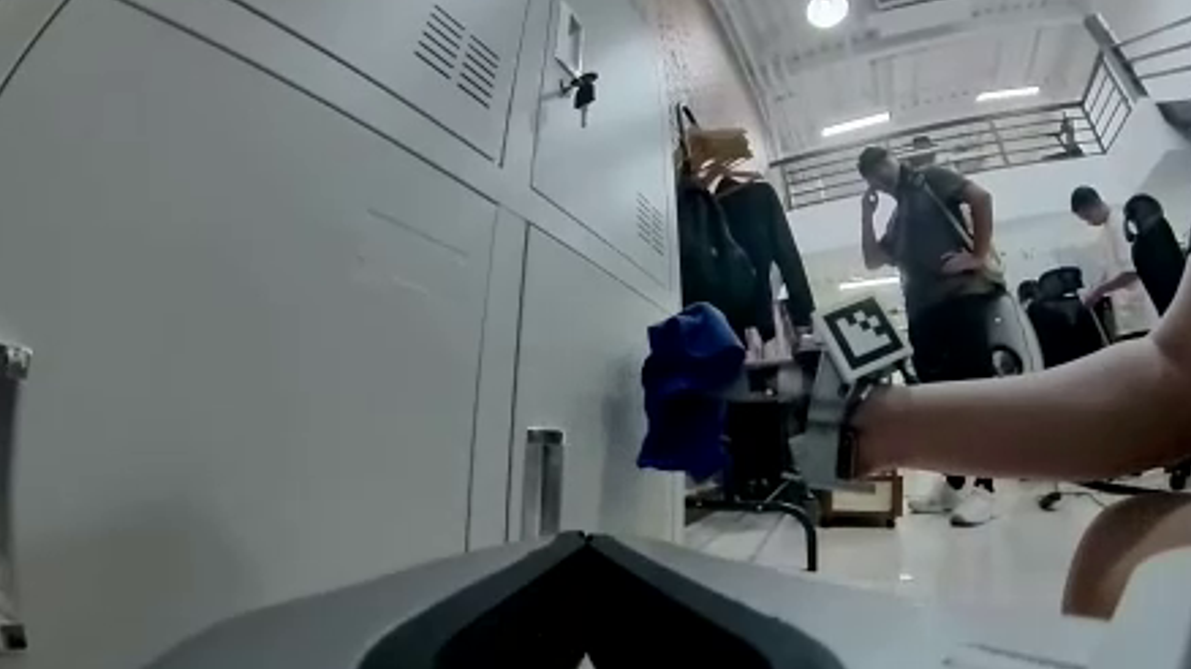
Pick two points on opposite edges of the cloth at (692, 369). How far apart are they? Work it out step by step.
Actual span ≈ 14.1 cm
Endpoints: (677, 468), (702, 306)
Span in pixels = √((702 − 677)² + (468 − 306)²) = 164 px
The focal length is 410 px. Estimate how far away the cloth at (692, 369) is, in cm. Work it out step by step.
Distance from the camera = focal length × actual span ÷ span in pixels = 410 × 14.1 ÷ 164 = 35.2 cm
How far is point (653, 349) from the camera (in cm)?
35.1
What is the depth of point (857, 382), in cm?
28.2
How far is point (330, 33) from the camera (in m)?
0.18
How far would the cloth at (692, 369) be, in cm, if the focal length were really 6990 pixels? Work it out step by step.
Distance from the camera = focal length × actual span ÷ span in pixels = 6990 × 14.1 ÷ 164 = 601.0 cm
